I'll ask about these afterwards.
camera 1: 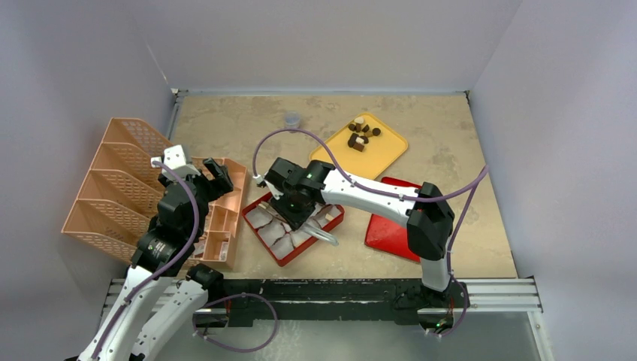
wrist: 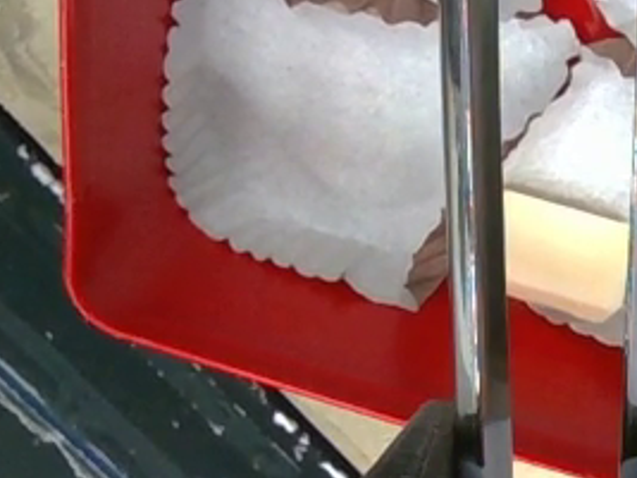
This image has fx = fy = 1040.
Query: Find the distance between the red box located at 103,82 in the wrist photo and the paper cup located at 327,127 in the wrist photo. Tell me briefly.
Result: It's about 5.5 cm.
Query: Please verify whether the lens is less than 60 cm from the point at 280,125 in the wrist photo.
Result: yes
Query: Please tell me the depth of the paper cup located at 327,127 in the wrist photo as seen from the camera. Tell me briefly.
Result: It's 24.0 cm away.
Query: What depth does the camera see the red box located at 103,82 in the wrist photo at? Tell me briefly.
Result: About 20.3 cm.
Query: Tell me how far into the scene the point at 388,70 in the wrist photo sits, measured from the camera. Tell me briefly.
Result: It's 22.9 cm away.
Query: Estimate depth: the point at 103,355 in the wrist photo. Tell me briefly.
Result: Roughly 30.4 cm from the viewpoint.
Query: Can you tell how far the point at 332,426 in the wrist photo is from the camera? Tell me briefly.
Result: Roughly 29.5 cm.
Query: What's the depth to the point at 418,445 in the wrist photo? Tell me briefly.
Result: Estimated at 12.1 cm.
